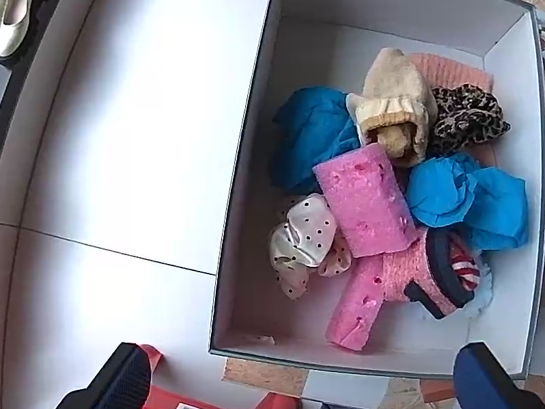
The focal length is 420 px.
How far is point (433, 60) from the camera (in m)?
0.316
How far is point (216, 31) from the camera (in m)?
0.905
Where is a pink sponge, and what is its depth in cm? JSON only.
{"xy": [358, 183], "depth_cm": 25.4}
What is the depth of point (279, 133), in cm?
33.4
